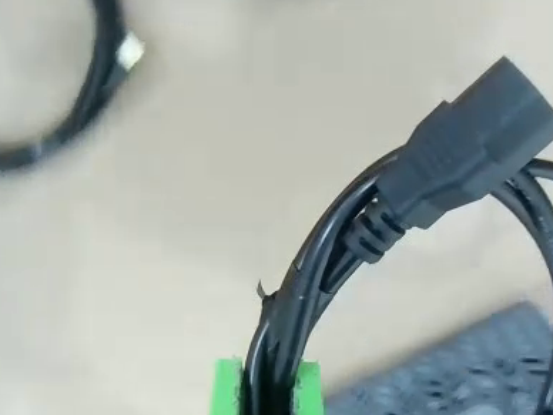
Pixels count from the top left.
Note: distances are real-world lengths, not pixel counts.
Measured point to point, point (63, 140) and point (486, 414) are 28.9cm apart.
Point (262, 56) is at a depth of 26.9cm.
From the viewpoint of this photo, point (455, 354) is 32.8cm away.
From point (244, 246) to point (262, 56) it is 11.4cm.
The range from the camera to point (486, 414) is 26.8cm.
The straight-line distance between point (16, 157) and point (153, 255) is 10.5cm.
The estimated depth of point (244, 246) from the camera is 31.6cm.
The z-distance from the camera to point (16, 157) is 27.8cm.
